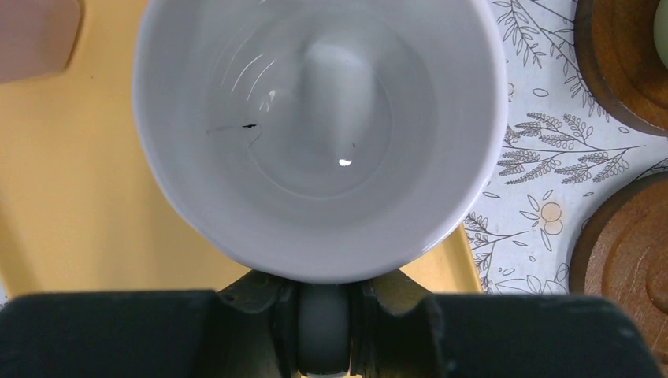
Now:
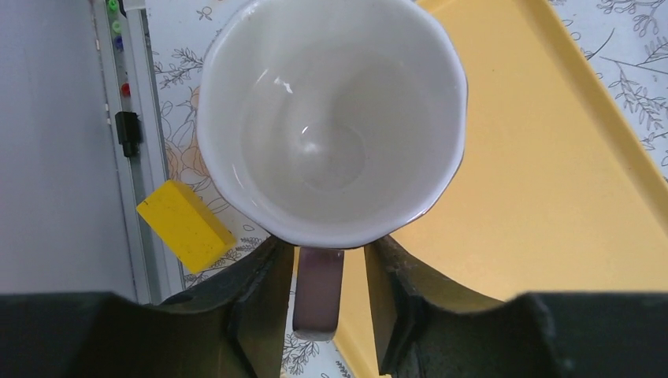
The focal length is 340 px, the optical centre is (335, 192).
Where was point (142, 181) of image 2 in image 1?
out of view
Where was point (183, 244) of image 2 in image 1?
out of view
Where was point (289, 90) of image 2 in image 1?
out of view
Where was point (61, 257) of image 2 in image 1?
out of view
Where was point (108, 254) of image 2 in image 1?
out of view
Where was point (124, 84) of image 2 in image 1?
out of view
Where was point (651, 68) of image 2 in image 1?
out of view
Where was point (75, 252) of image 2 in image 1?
out of view
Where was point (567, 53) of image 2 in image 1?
out of view
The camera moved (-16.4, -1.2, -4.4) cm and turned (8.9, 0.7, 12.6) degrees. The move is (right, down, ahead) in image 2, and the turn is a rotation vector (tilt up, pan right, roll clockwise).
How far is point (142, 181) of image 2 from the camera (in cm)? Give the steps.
Match in image 1: out of view, so can't triangulate
Depth by eye ≈ 24.9 cm
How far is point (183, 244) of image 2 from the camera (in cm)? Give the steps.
Match in image 1: out of view, so can't triangulate
Depth by eye ≈ 18.4 cm
